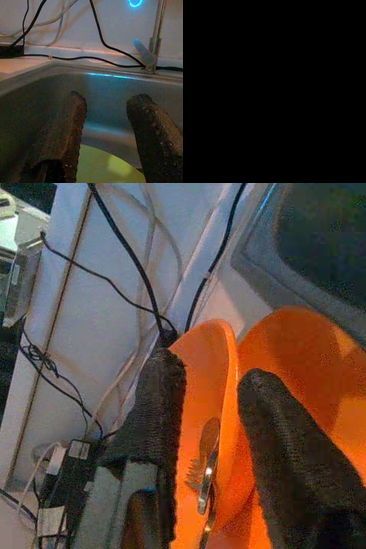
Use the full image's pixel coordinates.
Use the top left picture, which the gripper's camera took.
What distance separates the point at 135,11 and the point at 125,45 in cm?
9.3

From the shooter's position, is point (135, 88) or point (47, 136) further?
point (135, 88)

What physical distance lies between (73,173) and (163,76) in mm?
390

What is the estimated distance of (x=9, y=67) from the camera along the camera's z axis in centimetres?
42.3

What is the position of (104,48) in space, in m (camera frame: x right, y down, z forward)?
(0.039, -0.130, 0.494)

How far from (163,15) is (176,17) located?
0.056m

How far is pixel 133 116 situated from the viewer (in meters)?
0.094

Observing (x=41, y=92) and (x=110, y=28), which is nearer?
(x=41, y=92)

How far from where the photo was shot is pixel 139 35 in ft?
1.471

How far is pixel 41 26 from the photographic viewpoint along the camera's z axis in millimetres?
517

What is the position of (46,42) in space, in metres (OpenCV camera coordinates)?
(-0.147, -0.160, 0.540)

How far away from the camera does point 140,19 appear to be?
16.99 inches

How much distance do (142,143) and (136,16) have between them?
0.429 m

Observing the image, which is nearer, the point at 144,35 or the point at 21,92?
the point at 21,92

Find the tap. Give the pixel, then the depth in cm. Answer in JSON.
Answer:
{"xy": [154, 36], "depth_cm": 40.4}

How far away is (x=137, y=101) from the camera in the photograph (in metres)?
0.091

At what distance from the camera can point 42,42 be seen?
21.40 inches

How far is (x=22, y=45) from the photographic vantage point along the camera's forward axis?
1.794 ft
